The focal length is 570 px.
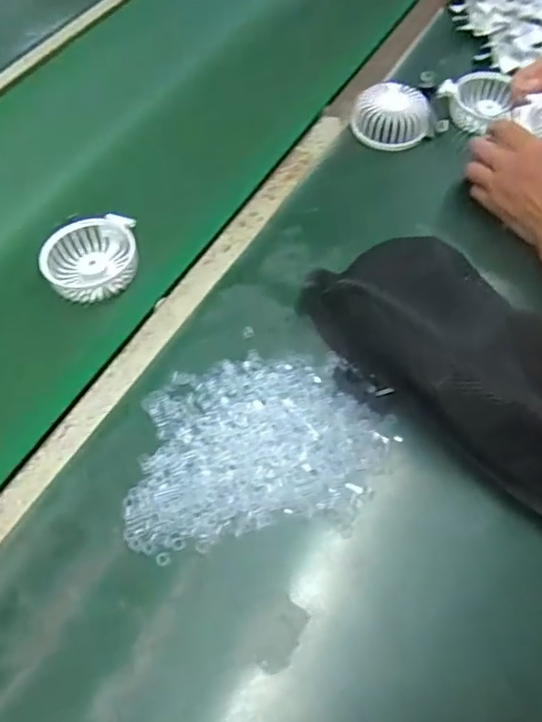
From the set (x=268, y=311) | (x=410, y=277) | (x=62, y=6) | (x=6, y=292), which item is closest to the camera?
(x=410, y=277)

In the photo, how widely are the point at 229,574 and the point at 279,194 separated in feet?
1.296

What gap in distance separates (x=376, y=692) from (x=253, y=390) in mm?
231

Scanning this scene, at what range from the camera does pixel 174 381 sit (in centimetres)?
48.8

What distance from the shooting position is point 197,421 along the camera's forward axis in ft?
1.509

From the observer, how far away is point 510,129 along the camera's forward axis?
54.4 centimetres

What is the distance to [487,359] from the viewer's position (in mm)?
406

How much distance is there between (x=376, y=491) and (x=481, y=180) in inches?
13.34

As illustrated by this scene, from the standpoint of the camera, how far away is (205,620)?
39.0 centimetres

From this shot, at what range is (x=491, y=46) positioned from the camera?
2.427 feet

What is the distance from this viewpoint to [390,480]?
17.23 inches

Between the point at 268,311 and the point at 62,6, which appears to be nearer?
the point at 268,311

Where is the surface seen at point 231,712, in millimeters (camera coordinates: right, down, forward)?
(-25, 219, 356)

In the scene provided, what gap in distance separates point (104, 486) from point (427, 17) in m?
0.751

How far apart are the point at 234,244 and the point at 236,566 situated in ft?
1.041

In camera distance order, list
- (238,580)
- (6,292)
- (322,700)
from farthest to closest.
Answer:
(6,292) > (238,580) > (322,700)

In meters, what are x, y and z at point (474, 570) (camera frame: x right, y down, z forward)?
(0.144, 0.148, 0.404)

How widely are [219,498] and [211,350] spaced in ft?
0.454

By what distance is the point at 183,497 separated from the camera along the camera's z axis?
425 mm

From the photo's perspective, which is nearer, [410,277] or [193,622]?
[193,622]

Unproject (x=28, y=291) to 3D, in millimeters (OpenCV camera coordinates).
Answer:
(-254, -73, 600)

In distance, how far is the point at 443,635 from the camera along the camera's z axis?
37.6 cm

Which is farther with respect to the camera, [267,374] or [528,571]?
[267,374]
